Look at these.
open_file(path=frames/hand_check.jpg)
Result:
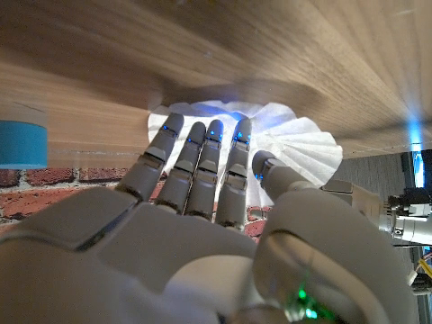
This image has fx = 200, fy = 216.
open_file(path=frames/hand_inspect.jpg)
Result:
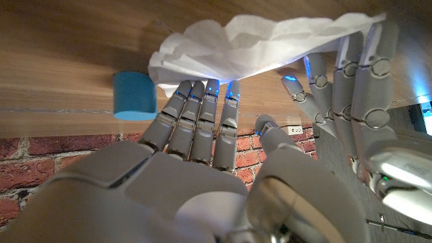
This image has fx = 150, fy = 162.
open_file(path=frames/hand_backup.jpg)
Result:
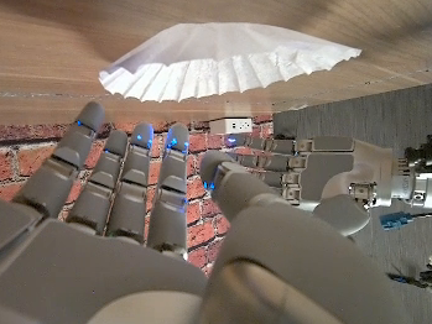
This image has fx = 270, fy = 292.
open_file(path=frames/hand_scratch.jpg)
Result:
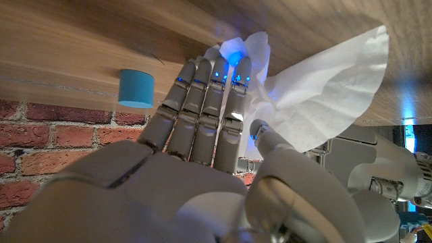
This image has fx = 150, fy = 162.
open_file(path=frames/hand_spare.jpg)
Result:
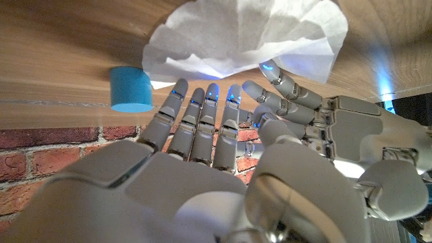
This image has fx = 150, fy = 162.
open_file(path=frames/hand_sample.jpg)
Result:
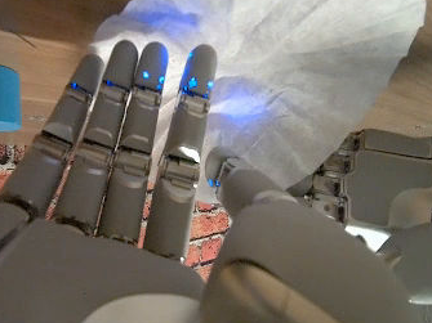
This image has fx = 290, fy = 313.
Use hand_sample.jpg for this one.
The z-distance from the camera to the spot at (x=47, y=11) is 116 millimeters.
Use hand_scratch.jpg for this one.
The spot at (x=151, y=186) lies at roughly 60 millimeters from the camera.
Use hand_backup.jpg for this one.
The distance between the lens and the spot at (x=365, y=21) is 275 millimeters.
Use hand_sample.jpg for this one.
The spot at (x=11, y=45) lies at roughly 140 millimeters from the camera.
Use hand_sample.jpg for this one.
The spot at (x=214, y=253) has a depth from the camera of 873 millimeters.
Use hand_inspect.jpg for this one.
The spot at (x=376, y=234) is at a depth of 1475 millimeters.
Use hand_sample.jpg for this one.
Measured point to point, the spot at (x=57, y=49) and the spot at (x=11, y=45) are 25 millimeters apart.
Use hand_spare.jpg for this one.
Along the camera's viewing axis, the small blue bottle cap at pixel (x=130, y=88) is 143 millimeters out.
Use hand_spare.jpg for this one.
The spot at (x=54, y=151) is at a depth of 397 millimeters.
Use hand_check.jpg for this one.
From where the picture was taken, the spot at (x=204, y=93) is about 143 millimeters away.
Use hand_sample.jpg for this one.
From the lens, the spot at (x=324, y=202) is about 239 millimeters away.
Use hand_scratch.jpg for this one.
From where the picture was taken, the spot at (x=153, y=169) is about 66 millimeters away.
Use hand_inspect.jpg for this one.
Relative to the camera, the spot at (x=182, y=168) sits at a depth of 67 millimeters.
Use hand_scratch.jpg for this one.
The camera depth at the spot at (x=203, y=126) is 114 millimeters.
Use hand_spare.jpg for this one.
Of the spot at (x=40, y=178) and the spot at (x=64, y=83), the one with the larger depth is the spot at (x=40, y=178).
